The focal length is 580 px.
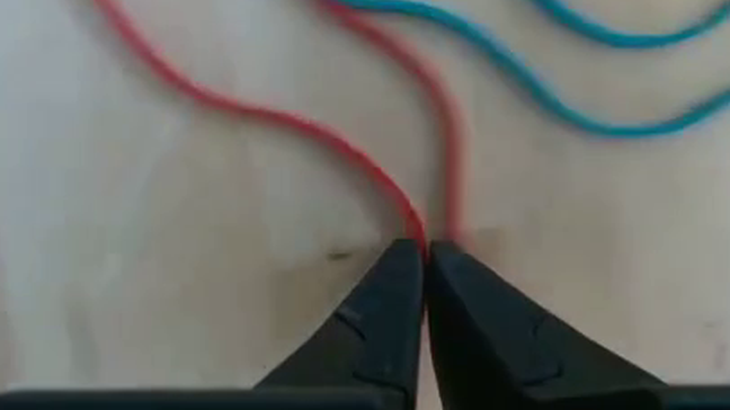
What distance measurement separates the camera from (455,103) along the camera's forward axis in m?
0.104

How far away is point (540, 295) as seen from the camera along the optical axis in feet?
0.357

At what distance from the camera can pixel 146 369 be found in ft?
0.343

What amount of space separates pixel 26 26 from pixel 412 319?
80 millimetres

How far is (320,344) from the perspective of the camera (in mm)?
69

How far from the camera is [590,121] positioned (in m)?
0.106

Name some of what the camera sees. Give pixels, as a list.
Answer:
- red rubber band [256, 112]
- blue rubber band [596, 31]

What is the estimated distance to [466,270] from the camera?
3.60 inches

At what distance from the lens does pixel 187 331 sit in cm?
10.4

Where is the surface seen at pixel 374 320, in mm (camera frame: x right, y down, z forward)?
(1, 14, 74)

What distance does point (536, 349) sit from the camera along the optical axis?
0.220 ft

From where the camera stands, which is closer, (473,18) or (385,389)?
(385,389)

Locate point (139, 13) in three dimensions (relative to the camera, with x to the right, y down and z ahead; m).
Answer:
(-0.038, -0.032, 0.098)

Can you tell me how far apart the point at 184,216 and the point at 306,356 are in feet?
0.151

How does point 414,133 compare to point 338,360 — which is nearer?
point 338,360

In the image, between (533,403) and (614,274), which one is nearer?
(533,403)

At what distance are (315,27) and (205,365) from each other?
6.2cm
